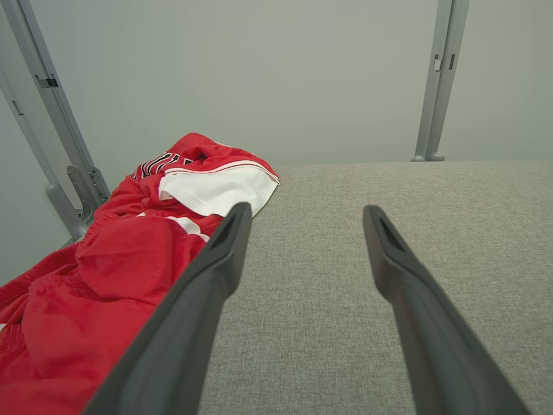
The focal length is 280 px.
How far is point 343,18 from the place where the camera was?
53.8 cm

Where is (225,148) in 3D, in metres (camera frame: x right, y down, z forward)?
(-0.069, -0.080, 0.389)

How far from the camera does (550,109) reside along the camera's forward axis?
58.9 centimetres

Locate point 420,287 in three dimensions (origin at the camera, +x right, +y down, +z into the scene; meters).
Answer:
(0.037, 0.021, 0.070)

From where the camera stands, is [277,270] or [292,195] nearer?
[277,270]

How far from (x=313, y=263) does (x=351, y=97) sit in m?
0.503

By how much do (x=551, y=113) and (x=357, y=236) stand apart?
706 millimetres

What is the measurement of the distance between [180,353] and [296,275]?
0.599ft

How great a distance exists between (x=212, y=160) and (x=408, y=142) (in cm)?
53.3

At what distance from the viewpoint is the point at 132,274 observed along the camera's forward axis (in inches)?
8.18

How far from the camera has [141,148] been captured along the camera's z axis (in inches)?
28.73

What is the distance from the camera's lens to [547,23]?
50.3cm

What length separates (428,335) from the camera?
0.061 meters

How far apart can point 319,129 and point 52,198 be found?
2.097 feet

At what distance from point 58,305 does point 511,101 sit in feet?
2.831

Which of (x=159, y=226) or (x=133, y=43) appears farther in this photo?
(x=133, y=43)

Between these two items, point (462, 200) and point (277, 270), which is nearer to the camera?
point (277, 270)

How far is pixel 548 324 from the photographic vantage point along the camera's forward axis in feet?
0.578

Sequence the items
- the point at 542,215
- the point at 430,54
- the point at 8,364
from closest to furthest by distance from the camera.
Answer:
the point at 8,364 < the point at 542,215 < the point at 430,54

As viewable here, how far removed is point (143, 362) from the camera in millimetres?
59

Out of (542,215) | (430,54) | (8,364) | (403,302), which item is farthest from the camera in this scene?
(430,54)

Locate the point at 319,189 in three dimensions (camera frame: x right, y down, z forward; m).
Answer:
(0.056, -0.023, 0.357)

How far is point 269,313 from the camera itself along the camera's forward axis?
214mm
